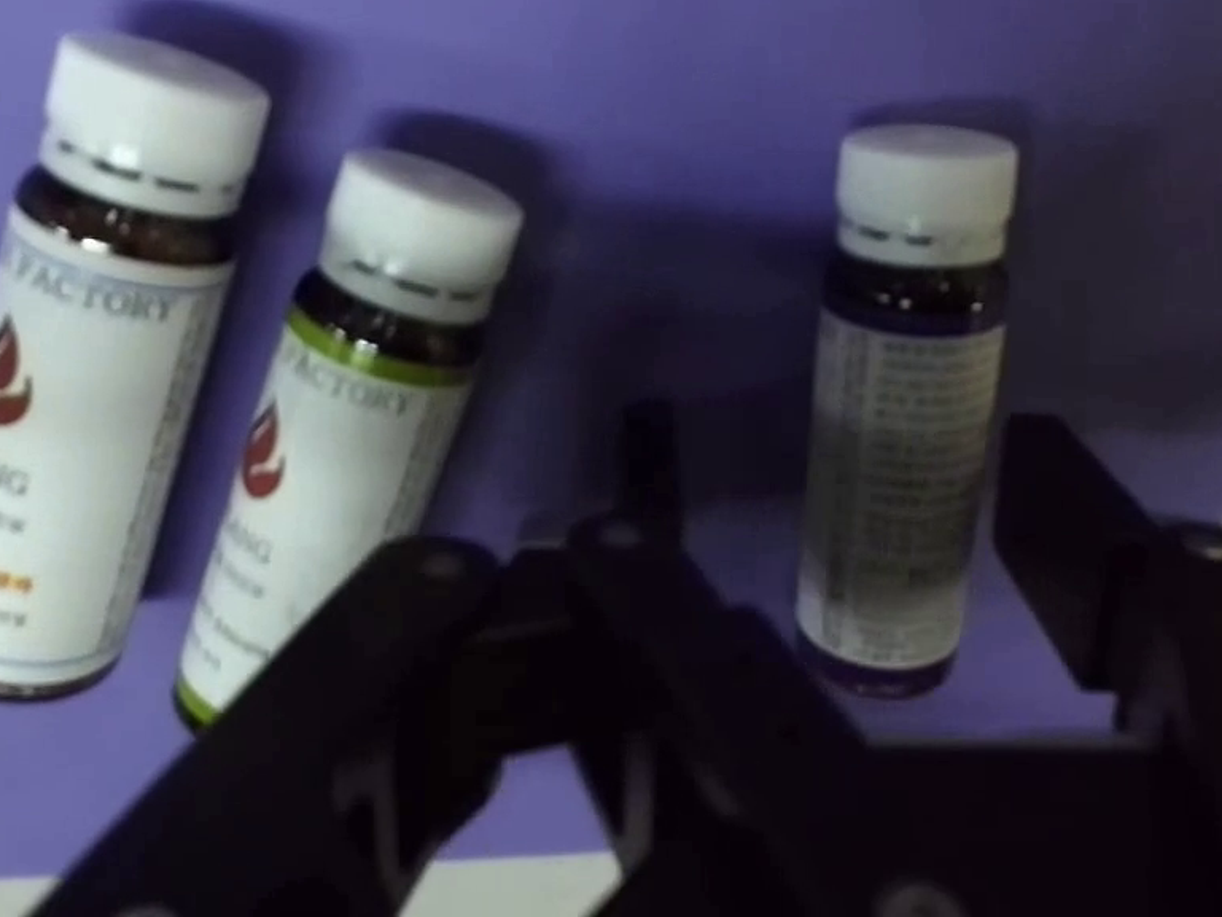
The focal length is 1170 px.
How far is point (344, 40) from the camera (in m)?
0.143
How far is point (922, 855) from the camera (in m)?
0.073
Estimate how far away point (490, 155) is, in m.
0.152
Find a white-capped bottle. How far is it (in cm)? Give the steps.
Position in the image: (369, 378)
Edge pixels: (251, 423), (435, 484)
Apparent size = sqrt((435 - 251)^2 + (484 - 423)^2) = 194 px
Real size: about 2.4 cm
Depth = focal length * real size / apparent size = 1170 * 2.4 / 194 = 14.5 cm
